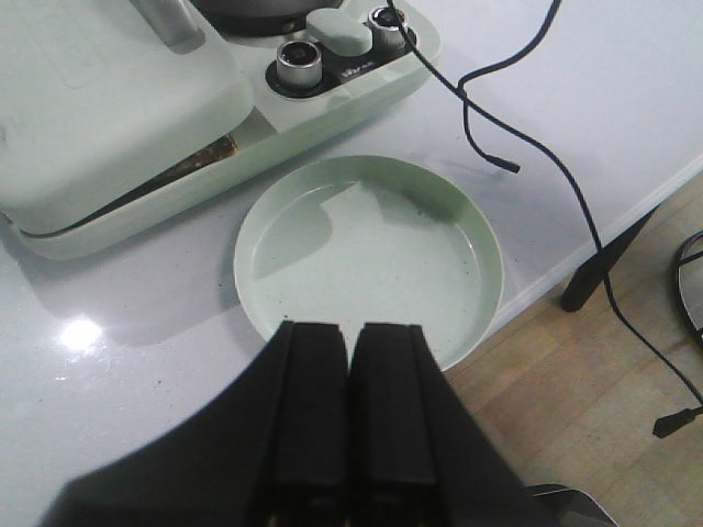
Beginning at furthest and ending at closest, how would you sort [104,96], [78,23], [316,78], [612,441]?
[612,441]
[316,78]
[78,23]
[104,96]

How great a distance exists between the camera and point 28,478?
0.307m

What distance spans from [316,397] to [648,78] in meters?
0.559

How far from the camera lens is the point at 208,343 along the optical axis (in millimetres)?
355

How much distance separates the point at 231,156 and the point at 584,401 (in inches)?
43.03

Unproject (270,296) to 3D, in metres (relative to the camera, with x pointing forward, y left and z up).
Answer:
(0.370, 0.056, -0.040)

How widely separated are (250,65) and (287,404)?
0.374 meters

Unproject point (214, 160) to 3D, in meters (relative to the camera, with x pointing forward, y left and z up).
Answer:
(0.360, 0.092, 0.052)

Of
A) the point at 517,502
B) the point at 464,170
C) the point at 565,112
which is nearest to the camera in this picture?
the point at 517,502

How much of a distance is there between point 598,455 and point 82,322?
3.634 ft

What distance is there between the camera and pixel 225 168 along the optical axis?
36.9 centimetres

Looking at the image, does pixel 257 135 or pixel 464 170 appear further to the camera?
pixel 464 170

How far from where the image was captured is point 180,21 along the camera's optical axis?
326 millimetres

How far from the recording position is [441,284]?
383 millimetres

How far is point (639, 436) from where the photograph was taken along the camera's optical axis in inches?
45.39

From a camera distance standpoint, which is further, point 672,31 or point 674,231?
point 674,231

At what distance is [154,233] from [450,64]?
318 millimetres

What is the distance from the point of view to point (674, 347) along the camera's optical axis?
4.150 feet

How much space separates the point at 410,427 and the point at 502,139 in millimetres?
428

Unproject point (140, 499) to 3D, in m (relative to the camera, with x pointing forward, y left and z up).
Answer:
(0.061, 0.024, -0.029)

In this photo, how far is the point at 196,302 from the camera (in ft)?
1.216

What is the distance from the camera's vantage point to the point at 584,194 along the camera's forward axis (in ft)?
1.459

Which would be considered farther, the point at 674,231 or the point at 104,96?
the point at 674,231
